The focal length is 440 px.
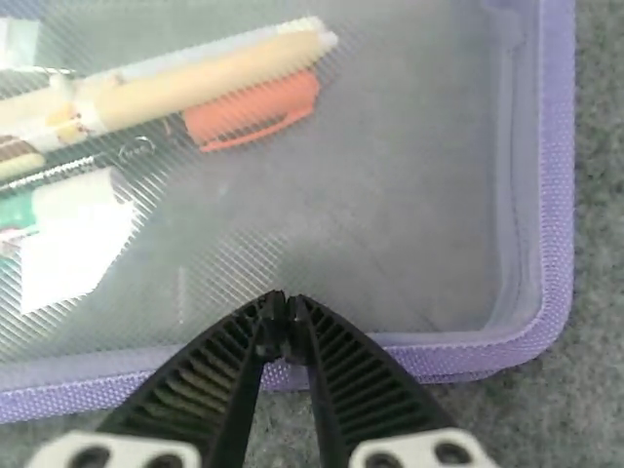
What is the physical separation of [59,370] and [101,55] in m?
0.099

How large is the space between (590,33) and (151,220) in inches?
6.28

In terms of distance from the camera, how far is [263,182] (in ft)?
0.459

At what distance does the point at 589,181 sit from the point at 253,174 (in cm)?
10.9

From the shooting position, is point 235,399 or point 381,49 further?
point 381,49

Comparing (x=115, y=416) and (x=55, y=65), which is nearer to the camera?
(x=115, y=416)

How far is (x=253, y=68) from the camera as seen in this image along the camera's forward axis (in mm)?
141

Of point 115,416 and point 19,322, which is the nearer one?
point 115,416

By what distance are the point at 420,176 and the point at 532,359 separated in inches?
2.61

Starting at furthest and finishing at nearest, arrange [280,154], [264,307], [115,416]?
[280,154] > [264,307] > [115,416]

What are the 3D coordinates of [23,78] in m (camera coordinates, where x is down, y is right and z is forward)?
(-0.050, -0.095, 0.141)

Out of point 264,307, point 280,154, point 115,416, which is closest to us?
point 115,416

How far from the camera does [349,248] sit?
0.455 ft

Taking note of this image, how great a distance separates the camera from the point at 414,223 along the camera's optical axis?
0.460ft

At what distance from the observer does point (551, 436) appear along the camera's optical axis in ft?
0.442

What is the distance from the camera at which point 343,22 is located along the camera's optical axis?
0.482 ft

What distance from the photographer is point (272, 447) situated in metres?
0.132

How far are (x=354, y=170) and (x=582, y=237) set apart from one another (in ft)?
0.248

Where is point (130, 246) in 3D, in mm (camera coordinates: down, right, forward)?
(4, -59, 137)

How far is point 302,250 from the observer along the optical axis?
138 millimetres

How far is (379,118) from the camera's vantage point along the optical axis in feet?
0.471

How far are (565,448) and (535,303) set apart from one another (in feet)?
0.148

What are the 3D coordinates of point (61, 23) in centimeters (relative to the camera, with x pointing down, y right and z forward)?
(-6.9, -8.5, 14.3)
